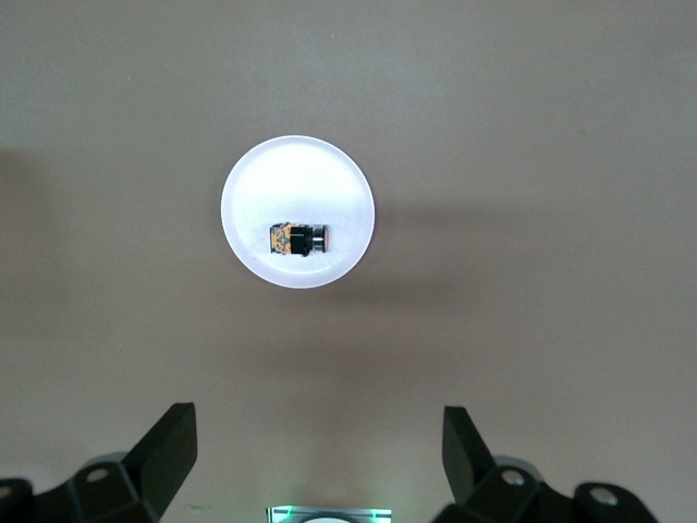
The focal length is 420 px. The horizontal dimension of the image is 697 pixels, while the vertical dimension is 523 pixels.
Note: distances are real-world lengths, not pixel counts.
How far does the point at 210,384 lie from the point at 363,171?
0.36 metres

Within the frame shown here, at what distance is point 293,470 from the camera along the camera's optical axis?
0.63 meters

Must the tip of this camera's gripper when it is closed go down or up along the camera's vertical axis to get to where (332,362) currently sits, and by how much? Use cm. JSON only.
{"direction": "down", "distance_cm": 7.6}

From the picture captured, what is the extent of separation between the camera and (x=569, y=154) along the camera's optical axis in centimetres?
49.5

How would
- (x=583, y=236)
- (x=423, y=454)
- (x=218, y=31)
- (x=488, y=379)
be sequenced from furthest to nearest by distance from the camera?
(x=423, y=454), (x=488, y=379), (x=583, y=236), (x=218, y=31)

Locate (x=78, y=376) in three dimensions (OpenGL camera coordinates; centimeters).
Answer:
(-39.2, -16.3, -60.1)

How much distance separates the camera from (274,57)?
47.8 cm

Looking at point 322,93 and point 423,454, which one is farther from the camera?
point 423,454

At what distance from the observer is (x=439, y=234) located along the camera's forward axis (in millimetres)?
527

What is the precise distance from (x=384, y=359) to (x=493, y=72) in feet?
1.24

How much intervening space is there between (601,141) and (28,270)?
0.74 meters

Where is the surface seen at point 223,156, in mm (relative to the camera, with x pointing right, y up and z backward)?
(-155, 130, -511)

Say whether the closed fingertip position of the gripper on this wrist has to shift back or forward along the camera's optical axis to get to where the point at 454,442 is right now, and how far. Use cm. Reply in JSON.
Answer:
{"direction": "back", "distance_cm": 3.4}

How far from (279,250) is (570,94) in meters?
0.38

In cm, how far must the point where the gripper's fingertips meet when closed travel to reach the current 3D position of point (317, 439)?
49.3

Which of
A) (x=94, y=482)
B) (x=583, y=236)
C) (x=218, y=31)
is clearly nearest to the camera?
(x=94, y=482)

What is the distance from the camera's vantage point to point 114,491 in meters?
0.10

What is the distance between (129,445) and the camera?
2.069 ft

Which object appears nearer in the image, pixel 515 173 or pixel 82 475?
pixel 82 475

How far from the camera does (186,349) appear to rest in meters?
0.58

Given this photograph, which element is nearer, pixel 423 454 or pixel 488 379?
pixel 488 379

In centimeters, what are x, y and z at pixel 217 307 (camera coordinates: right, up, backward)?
(-18.0, -6.0, -56.5)

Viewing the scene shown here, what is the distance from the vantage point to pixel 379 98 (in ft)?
1.60

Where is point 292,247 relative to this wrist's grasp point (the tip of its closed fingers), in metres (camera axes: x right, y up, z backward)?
(-0.060, 0.078, -0.342)

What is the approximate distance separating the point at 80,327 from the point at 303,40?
48.1 cm

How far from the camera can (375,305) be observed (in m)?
0.56

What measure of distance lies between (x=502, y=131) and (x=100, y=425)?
69.1 cm
